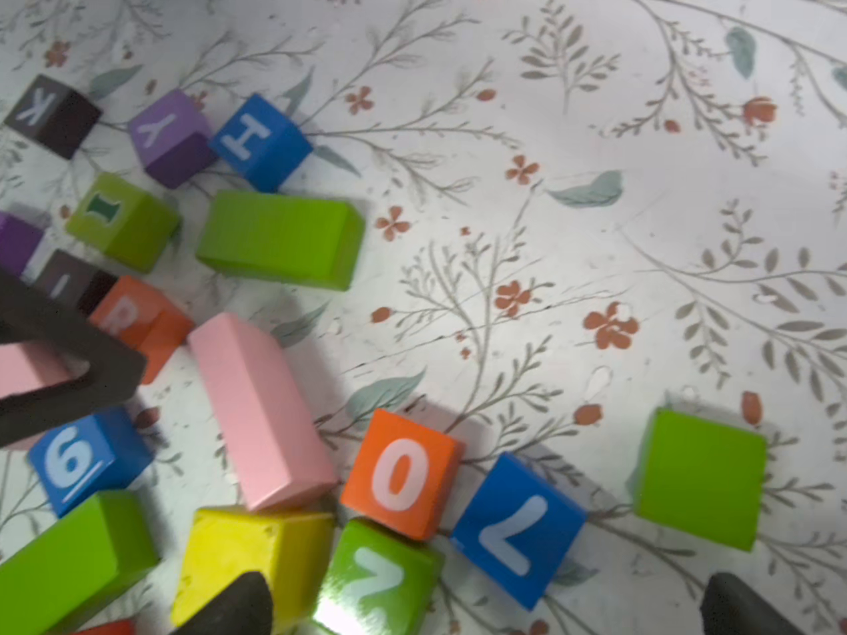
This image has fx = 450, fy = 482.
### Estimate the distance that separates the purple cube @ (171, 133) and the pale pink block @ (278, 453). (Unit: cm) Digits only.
15.3

